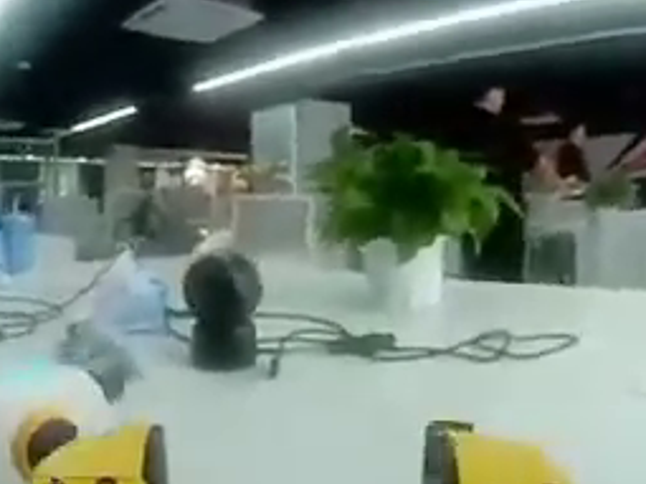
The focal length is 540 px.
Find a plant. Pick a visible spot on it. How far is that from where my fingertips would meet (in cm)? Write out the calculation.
Where the fingertips would meet: pixel (367, 397), depth ~ 12.8 cm
Plant: pixel (401, 188), depth ~ 90.3 cm
Forward = object depth - fingertip depth = 90.3 - 12.8 = 77.5 cm
Right of the fingertips ~ 12.2 cm
Down from the fingertips ~ -3.7 cm
Straight-line distance = sqrt(forward**2 + right**2 + down**2) = sqrt(77.5**2 + 12.2**2 + (-3.7)**2) = 78.5 cm
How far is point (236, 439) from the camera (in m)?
0.407
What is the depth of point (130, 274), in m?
0.788
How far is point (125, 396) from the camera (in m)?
0.491
